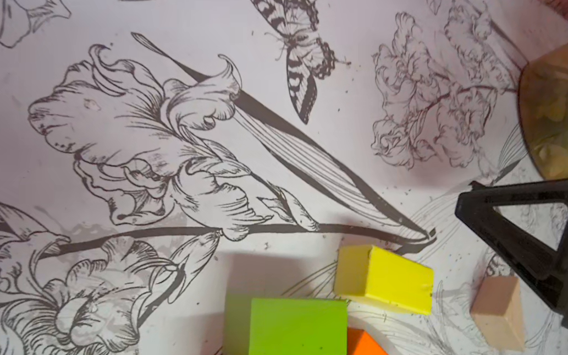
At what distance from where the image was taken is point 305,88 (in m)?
0.26

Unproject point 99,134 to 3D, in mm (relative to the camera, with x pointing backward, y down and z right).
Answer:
(-178, -18, -87)

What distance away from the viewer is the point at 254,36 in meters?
0.24

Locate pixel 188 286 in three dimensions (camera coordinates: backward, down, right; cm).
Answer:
(-18.4, 5.3, -4.9)

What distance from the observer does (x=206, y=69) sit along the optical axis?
0.22m

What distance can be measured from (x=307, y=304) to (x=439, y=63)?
0.862 ft

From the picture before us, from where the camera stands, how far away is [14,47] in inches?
6.62

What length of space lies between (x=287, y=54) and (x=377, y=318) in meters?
0.18

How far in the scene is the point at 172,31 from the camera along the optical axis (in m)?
0.21

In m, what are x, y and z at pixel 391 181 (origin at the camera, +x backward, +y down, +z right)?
(-0.285, 0.004, 0.082)

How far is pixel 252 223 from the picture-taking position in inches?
8.36

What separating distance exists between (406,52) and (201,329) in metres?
0.27

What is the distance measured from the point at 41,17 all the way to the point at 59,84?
1.14 inches

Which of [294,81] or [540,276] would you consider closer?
[540,276]

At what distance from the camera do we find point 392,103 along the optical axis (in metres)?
0.30

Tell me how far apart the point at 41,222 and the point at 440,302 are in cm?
27.5

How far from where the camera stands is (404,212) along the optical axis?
286mm

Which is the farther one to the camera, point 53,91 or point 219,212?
point 219,212

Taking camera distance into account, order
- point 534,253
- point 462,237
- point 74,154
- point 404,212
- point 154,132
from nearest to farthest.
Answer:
point 74,154, point 154,132, point 534,253, point 404,212, point 462,237

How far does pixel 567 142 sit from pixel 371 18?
9.98 inches

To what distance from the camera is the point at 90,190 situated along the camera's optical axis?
170 millimetres

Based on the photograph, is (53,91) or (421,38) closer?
(53,91)

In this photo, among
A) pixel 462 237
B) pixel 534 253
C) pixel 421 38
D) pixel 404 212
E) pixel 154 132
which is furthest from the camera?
pixel 421 38
